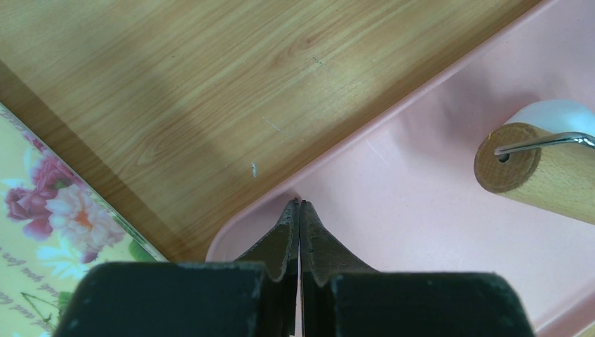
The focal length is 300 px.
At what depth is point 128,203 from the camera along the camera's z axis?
138 mm

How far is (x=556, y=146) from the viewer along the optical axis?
10.6 cm

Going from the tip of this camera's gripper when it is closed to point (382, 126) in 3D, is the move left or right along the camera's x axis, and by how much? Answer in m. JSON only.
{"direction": "right", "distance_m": 0.041}

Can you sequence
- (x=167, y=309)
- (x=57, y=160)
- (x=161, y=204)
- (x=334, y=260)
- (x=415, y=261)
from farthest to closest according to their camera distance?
1. (x=415, y=261)
2. (x=161, y=204)
3. (x=57, y=160)
4. (x=334, y=260)
5. (x=167, y=309)

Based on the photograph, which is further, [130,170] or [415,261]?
[415,261]

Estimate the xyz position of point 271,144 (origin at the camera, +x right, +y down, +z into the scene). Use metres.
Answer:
(-0.015, -0.012, 0.144)

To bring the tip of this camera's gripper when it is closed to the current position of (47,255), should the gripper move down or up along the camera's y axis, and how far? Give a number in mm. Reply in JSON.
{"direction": "down", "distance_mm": 20}

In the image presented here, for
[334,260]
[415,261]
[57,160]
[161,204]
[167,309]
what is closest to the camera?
[167,309]

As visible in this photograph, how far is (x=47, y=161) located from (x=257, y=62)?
97 mm

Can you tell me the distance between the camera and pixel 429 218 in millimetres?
173

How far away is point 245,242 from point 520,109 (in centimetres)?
16.0

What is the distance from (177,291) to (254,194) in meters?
0.12

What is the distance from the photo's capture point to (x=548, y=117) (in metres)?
0.13

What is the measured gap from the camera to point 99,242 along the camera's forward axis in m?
0.14

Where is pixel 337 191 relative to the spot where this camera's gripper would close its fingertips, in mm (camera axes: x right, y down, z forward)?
(19, -7, 6)

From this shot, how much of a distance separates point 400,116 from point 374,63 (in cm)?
2.9

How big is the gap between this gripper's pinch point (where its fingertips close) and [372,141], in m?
0.05

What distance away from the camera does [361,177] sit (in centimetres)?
15.6

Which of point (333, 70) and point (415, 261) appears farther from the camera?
point (415, 261)

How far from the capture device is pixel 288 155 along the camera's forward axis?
0.482 ft

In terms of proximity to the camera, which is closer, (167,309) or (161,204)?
(167,309)

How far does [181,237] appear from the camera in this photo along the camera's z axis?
0.483 ft

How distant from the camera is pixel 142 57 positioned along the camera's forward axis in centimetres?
12.2

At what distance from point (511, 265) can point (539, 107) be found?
11.0 centimetres

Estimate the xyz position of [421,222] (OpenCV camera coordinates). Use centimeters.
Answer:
(6.8, 2.9, 17.3)

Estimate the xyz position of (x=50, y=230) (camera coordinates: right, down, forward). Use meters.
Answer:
(-0.111, 0.026, 0.132)

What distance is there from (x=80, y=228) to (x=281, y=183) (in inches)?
3.62
